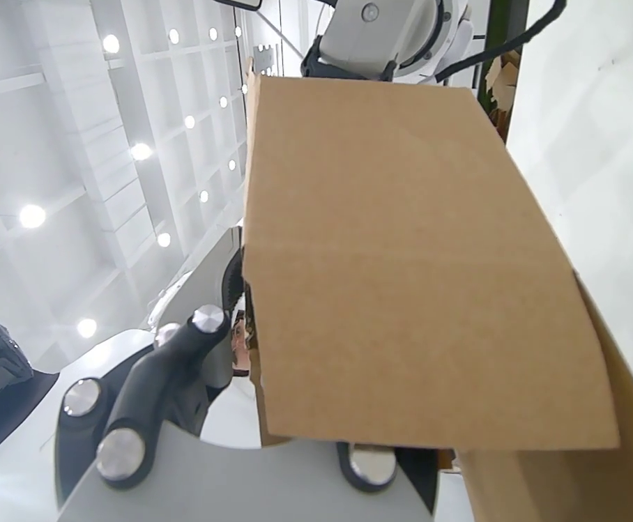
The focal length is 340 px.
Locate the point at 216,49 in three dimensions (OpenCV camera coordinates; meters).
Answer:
(-1.733, -3.790, 5.304)

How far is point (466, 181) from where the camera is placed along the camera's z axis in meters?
0.092

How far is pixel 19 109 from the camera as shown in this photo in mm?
2963

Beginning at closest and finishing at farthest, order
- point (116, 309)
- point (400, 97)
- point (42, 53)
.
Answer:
point (400, 97) → point (42, 53) → point (116, 309)

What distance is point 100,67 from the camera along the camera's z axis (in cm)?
344.1

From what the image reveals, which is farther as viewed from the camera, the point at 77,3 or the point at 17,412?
the point at 77,3

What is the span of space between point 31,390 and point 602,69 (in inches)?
29.80

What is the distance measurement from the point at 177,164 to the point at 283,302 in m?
5.564

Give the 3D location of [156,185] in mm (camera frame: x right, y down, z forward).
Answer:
(-2377, -1139, 4640)

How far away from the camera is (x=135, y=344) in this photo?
39.8 centimetres

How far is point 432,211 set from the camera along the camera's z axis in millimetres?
85

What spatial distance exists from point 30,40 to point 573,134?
491.4 centimetres

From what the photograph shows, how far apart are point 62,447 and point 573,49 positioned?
52.7 cm

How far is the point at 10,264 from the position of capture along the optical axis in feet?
10.216

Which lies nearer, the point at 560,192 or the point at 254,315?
the point at 254,315

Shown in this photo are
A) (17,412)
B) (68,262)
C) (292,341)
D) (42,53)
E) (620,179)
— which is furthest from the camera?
(68,262)

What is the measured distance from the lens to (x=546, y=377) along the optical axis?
0.233ft

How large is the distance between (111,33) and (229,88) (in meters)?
2.461

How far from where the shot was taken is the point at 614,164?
330 millimetres

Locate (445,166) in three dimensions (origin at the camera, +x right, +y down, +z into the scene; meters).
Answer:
(0.035, -0.026, 0.093)

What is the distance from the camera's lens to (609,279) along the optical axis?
35.8 cm

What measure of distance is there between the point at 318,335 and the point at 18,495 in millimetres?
377

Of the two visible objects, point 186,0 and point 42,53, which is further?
point 186,0
